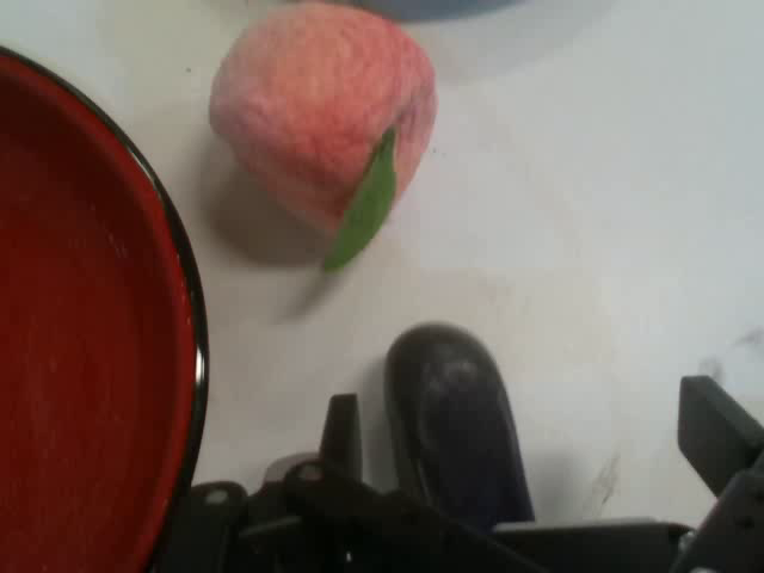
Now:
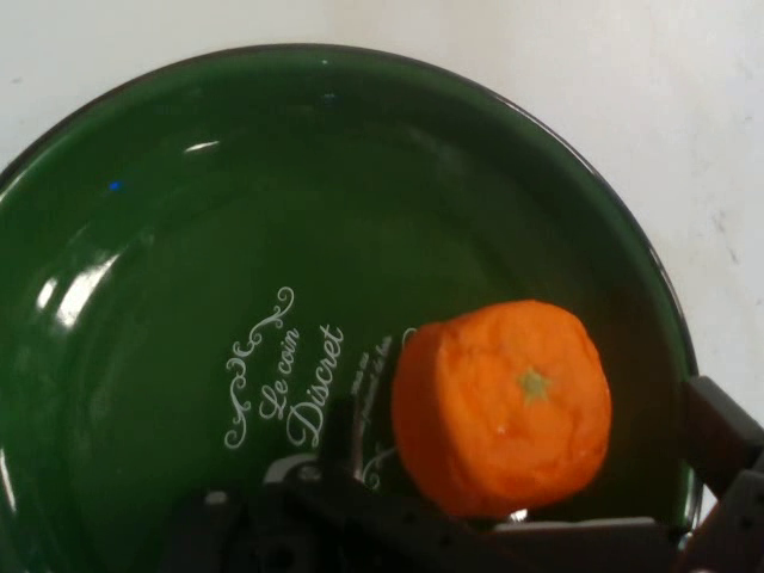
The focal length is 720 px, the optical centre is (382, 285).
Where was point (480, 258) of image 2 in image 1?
out of view
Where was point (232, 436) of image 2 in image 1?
out of view
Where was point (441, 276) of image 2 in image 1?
out of view
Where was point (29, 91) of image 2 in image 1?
out of view
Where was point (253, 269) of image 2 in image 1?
out of view
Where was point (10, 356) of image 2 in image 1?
out of view
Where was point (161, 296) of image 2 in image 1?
out of view
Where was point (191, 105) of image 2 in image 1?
out of view
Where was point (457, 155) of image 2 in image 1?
out of view
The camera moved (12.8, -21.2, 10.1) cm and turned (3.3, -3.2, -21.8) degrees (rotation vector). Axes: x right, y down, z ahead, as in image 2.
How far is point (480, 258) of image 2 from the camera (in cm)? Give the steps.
Same point in image 1: out of view, so can't triangulate
Depth by eye ≈ 25.1 cm
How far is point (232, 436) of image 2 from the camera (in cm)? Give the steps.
Same point in image 1: out of view, so can't triangulate
Depth by eye ≈ 22.6 cm
